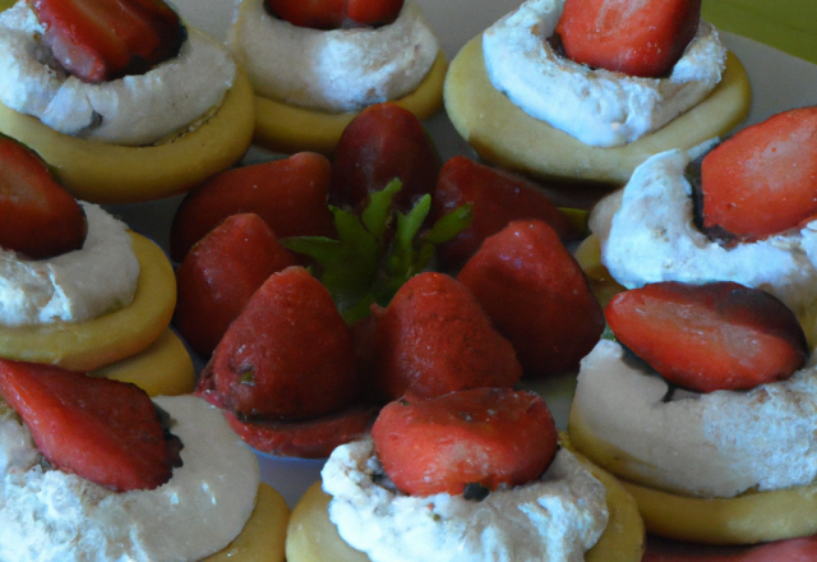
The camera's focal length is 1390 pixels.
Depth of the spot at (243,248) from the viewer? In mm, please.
261 mm
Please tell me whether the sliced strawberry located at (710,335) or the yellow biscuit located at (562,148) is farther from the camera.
The yellow biscuit
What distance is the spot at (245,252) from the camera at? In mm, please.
261 mm
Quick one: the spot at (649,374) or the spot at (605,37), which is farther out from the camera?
The spot at (605,37)
